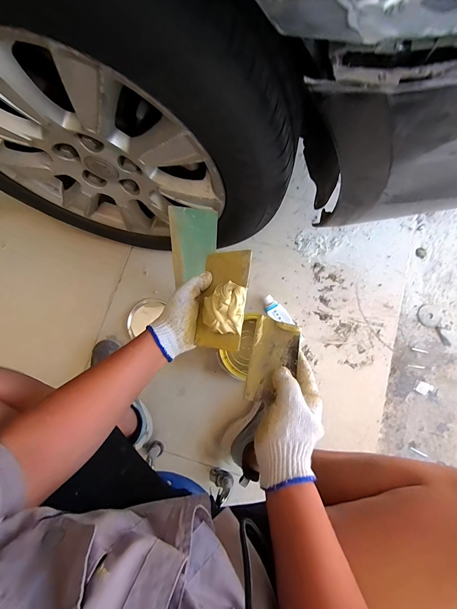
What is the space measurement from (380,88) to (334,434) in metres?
0.77

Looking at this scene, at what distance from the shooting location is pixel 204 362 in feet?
2.55

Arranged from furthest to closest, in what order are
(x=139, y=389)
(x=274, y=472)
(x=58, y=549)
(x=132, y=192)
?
(x=132, y=192) > (x=139, y=389) > (x=274, y=472) > (x=58, y=549)

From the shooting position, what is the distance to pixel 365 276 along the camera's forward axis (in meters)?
0.83

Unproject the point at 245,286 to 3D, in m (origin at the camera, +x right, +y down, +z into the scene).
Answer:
(0.027, -0.030, 0.441)

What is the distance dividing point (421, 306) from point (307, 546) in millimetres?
763

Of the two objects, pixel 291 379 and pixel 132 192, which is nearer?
pixel 291 379

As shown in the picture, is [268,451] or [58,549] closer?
[58,549]

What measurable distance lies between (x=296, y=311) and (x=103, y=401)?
57.2cm

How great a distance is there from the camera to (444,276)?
33.19 inches

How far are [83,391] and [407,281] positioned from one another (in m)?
0.88

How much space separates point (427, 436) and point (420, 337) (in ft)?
0.86

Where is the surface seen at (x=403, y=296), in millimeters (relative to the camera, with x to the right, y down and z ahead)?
(512, -26, 822)

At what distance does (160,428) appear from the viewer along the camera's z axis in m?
0.74

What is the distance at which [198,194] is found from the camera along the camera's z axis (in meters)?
0.50

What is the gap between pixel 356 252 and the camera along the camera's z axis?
2.746ft

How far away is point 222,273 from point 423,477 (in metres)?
0.39

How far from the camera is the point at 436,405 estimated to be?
76.3cm

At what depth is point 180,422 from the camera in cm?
74.9

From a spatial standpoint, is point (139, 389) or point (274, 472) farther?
point (139, 389)

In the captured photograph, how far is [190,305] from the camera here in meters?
0.45

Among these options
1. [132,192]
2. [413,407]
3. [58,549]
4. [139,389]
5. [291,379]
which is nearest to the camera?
[58,549]

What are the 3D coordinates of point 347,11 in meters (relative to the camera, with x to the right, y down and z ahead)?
(0.078, -0.195, 0.181)
